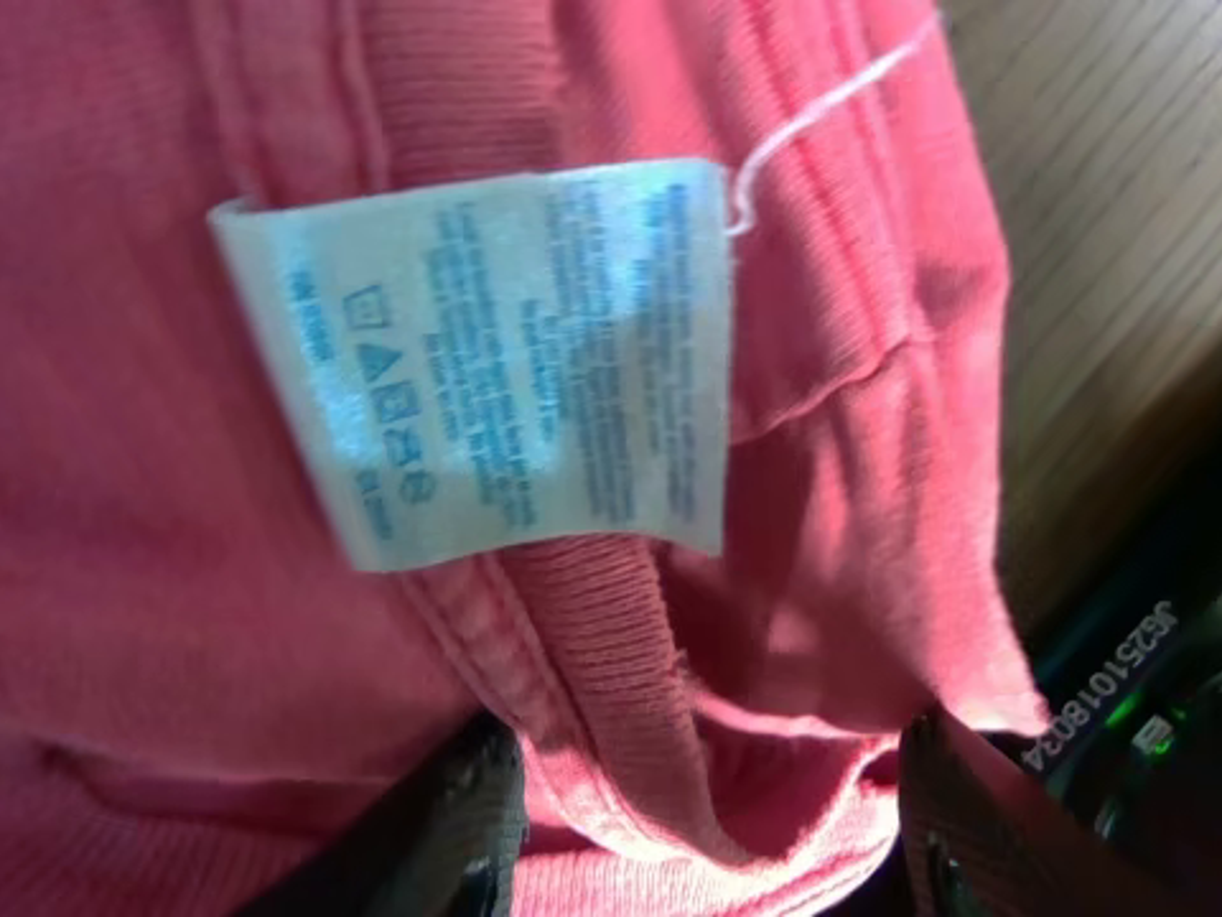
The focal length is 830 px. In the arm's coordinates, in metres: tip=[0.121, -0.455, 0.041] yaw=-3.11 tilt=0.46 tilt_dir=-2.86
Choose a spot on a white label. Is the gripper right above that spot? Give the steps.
White label: pixel (490, 317)
Going straight down, the gripper lands at: (705, 752)
Offset right in the image ≈ -0.021 m
Offset up in the image ≈ 0.053 m
Image right, in the arm's axes = (cos(yaw), sin(yaw)) = (cos(-3.11), sin(-3.11)) = (-1.000, -0.032)
Image up, in the arm's axes = (-sin(yaw), cos(yaw)) = (0.032, -1.000)
Move = offset right × image right + offset up × image up = -0.021 × (-1.000, -0.032) + 0.053 × (0.032, -1.000) = (0.023, -0.052) m
Goal = tip + move = (0.121, -0.455) + (0.023, -0.052) = (0.144, -0.507) m
Distance to move = √(0.023² + (-0.052)²) = 0.057 m
Lined up (within 0.02 m)? 0.057 ≥ 0.02, so no
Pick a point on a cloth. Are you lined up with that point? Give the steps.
Cloth: pixel (174, 689)
Going straight down, the gripper lands at: (705, 752)
Offset right in the image ≈ -0.049 m
Offset up in the image ≈ 0.021 m
Image right, in the arm's axes = (cos(yaw), sin(yaw)) = (cos(-3.11), sin(-3.11)) = (-1.000, -0.032)
Image up, in the arm's axes = (-sin(yaw), cos(yaw)) = (0.032, -1.000)
Move = offset right × image right + offset up × image up = -0.049 × (-1.000, -0.032) + 0.021 × (0.032, -1.000) = (0.050, -0.019) m
Goal = tip + move = (0.121, -0.455) + (0.050, -0.019) = (0.171, -0.474) m
Distance to move = √(0.050² + (-0.019)²) = 0.053 m
Lined up (within 0.02 m)? 0.053 ≥ 0.02, so no
